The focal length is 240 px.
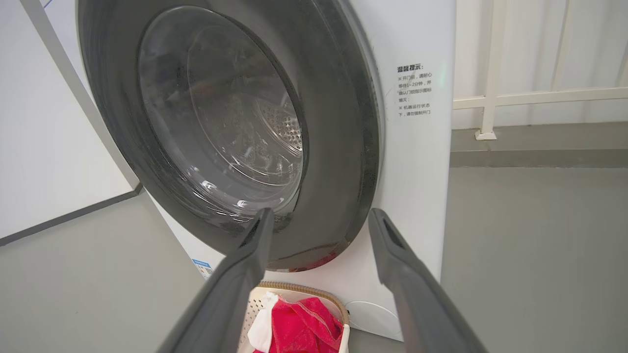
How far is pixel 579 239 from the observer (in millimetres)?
593

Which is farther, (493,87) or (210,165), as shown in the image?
(493,87)

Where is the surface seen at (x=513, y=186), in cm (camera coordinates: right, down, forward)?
(71.1, -3.8, 83.9)

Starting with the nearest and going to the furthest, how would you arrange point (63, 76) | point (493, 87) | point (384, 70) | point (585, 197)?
point (384, 70), point (585, 197), point (493, 87), point (63, 76)

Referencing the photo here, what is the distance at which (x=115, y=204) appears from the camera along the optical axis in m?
1.602

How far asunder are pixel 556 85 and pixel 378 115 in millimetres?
1125

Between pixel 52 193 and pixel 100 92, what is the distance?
1.714 m

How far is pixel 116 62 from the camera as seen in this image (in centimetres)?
32.8

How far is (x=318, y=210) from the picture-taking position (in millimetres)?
315

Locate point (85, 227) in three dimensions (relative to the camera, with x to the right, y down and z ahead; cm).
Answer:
(-133.5, 18.2, 136.7)

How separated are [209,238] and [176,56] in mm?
316

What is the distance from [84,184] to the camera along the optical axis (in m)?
1.514

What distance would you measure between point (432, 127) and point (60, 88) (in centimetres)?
195.7

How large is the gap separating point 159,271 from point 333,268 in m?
0.764

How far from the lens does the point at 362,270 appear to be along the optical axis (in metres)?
0.392

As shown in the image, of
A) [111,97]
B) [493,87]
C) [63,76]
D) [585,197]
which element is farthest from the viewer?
[63,76]

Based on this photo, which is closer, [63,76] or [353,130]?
[353,130]

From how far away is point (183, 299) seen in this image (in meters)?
0.722

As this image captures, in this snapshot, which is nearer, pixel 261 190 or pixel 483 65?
pixel 261 190

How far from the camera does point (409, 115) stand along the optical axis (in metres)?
0.237

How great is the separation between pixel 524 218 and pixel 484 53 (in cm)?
68.4

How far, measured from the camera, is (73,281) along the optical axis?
92.6 centimetres

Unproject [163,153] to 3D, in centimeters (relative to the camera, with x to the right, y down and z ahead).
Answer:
(-27.3, -7.8, 43.2)
